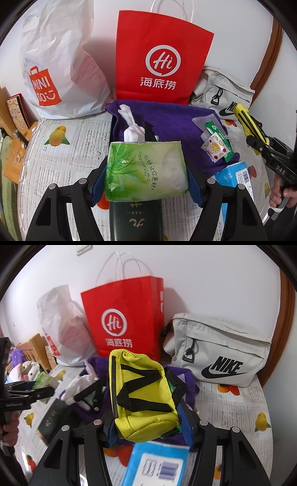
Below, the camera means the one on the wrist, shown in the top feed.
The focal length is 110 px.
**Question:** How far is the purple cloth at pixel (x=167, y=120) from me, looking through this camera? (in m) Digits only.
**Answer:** 0.325

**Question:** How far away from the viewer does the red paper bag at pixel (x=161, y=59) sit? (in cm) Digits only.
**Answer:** 23.1

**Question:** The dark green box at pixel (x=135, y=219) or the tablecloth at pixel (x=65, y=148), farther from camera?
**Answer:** tablecloth

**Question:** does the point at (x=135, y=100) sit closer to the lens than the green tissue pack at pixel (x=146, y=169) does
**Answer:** No

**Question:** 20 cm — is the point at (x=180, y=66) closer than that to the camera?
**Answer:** No

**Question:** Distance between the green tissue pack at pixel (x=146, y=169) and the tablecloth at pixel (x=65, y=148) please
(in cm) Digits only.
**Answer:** 23.5

